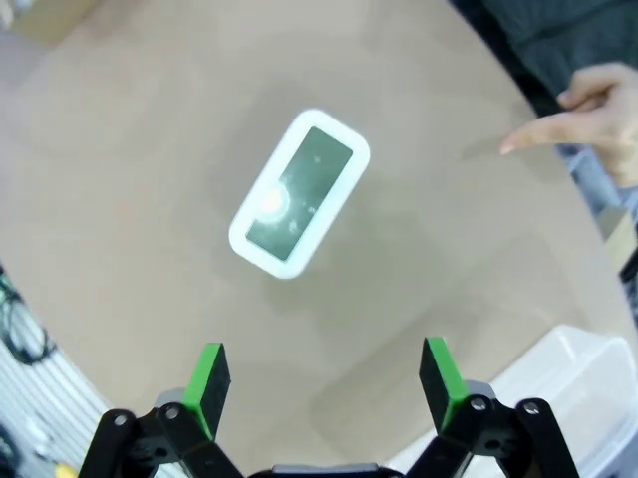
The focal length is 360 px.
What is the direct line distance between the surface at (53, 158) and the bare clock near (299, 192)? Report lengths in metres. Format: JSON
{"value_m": 0.285}
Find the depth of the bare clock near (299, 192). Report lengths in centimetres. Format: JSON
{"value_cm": 29.2}
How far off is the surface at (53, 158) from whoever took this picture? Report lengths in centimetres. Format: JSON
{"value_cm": 31.7}
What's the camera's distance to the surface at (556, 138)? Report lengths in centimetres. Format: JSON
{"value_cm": 20.7}
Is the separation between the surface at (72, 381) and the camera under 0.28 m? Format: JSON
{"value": false}
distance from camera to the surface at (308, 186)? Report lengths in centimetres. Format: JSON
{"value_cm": 29.2}
